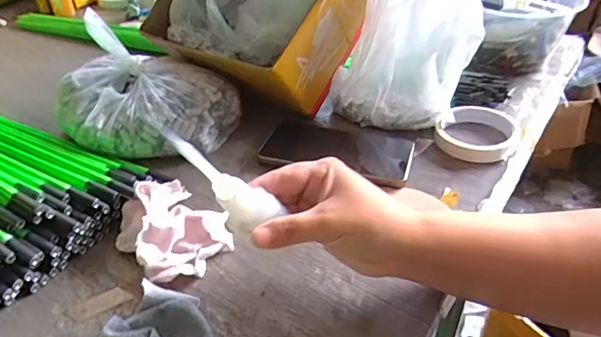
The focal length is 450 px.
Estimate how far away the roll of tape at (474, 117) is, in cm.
51.1
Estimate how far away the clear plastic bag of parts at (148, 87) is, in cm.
52.3
